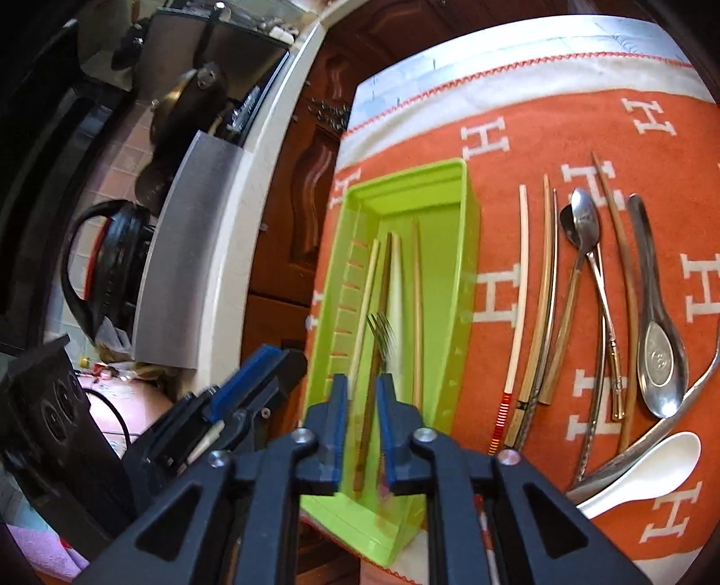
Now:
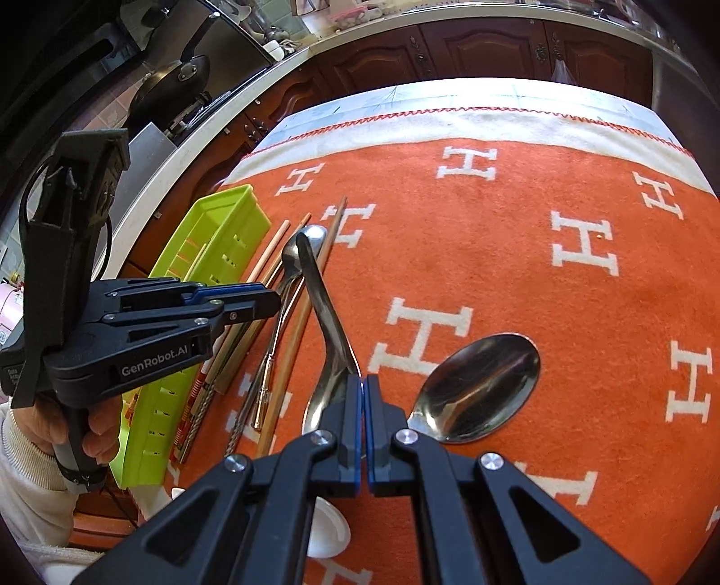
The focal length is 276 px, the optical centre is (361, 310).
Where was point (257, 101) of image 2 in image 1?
[307, 82]
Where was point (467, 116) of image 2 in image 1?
[604, 63]
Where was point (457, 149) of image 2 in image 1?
[633, 102]
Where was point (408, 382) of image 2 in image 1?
[708, 322]
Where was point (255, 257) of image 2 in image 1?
[500, 235]
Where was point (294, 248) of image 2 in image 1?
[584, 213]
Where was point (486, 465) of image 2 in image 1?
on the gripper
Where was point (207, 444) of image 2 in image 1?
[539, 467]
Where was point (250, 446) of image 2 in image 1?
[607, 439]
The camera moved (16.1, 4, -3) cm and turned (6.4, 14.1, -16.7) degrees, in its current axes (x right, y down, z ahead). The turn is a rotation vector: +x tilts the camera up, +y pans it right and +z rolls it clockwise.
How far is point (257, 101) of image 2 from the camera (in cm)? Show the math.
Match in image 1: (307, 82)
Lens distortion: too large to triangulate
Depth by eye ≈ 47.9 cm
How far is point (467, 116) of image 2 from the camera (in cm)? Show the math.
Match in image 1: (604, 63)
Lens distortion: too large to triangulate
Depth by eye ≈ 21.4 cm
